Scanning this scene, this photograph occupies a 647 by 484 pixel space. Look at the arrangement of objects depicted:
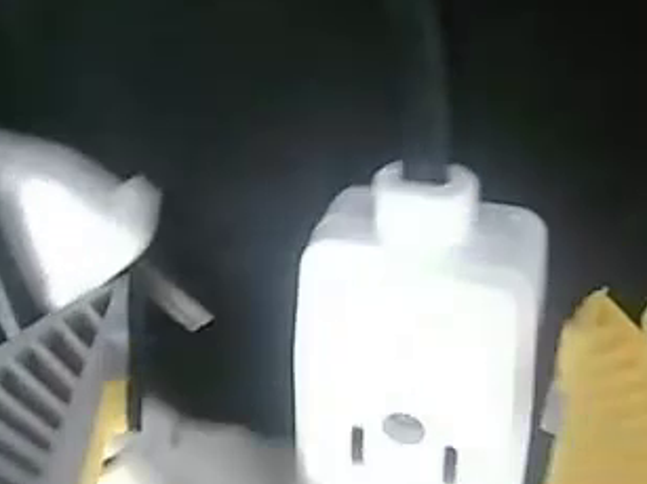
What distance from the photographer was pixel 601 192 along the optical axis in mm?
148

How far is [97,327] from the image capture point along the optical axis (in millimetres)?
119

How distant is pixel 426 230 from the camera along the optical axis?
125 mm

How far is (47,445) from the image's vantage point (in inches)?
3.97

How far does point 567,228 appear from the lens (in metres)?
0.15

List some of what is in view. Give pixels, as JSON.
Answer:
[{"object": "blocky white plastic outlet socket", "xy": [420, 388]}]

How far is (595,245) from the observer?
153 mm
